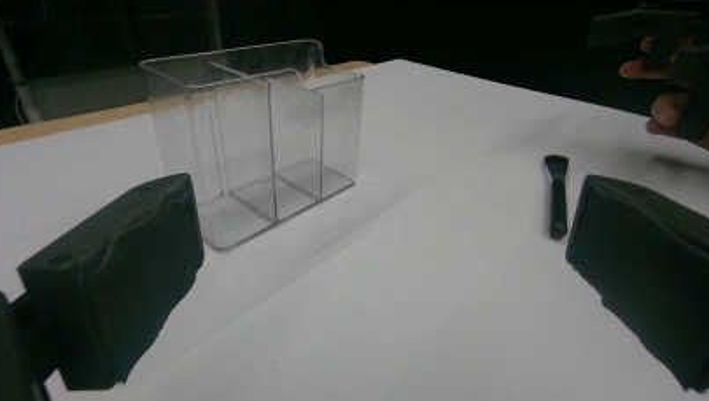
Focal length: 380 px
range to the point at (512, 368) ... 17.5 centimetres.
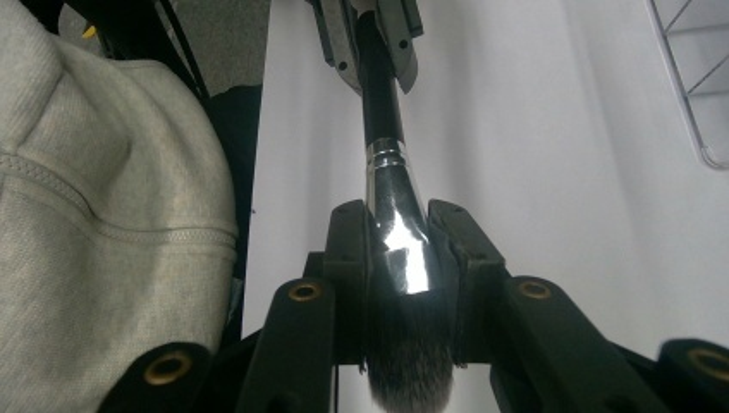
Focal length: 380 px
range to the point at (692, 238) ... 18.1 centimetres.
